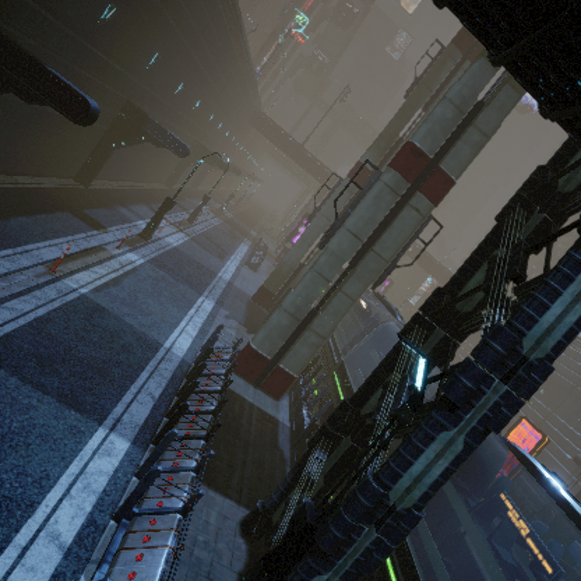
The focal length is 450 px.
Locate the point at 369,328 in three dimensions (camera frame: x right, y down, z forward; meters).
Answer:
(3.92, 1.90, 21.38)

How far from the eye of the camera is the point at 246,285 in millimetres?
29457

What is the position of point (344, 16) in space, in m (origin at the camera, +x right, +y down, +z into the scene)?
(9.47, -46.17, 76.12)

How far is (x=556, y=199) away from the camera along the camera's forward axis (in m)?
8.12

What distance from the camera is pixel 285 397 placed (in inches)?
693

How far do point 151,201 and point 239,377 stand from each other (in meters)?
19.7

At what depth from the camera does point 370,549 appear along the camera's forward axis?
671 cm

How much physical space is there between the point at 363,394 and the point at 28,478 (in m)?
5.95

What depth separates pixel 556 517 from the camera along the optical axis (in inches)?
725

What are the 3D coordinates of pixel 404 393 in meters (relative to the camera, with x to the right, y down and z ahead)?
(1.97, 1.77, 7.44)

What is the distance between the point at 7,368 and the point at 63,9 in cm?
1204

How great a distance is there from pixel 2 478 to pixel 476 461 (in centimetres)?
940

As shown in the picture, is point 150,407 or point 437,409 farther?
point 150,407

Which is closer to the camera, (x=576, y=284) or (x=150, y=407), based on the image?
(x=576, y=284)

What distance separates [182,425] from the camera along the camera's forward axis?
10978mm

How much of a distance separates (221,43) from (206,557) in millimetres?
30273

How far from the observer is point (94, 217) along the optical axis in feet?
70.3

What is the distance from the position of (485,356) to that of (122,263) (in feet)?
52.1

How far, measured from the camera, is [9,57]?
1191cm

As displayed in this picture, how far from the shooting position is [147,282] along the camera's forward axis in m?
18.7

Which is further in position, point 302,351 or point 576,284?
point 302,351

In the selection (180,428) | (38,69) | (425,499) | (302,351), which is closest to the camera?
(425,499)

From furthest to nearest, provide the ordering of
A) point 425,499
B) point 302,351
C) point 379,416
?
point 302,351 → point 379,416 → point 425,499
